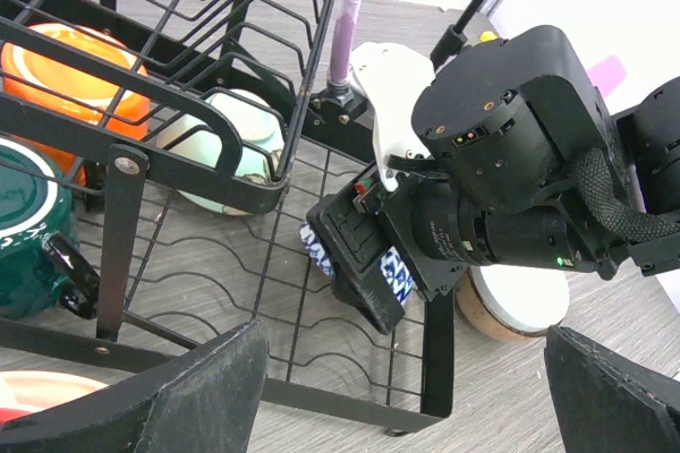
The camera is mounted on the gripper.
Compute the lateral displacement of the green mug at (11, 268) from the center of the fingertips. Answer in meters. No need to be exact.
Something like 0.22 meters to the left.

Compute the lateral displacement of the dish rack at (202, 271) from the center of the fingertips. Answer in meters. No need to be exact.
Something like 0.17 meters to the left.

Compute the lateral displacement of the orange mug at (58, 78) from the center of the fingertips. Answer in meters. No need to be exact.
Something like 0.22 meters to the left.

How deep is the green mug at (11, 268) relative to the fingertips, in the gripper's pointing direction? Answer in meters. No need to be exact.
About 0.10 meters, forward only.

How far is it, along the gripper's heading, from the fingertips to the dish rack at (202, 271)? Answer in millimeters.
Something like 180 millimeters.

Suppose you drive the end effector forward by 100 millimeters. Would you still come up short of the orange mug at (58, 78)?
yes

